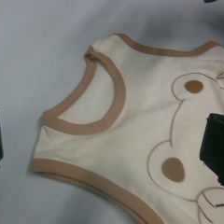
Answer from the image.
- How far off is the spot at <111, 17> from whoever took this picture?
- approximately 31.7 cm
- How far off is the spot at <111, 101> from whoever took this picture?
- approximately 23.2 cm
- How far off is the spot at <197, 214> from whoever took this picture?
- approximately 18.7 cm
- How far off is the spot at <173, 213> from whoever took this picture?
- approximately 18.3 cm
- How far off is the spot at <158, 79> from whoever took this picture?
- approximately 26.1 cm
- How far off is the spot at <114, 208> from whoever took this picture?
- approximately 17.5 cm
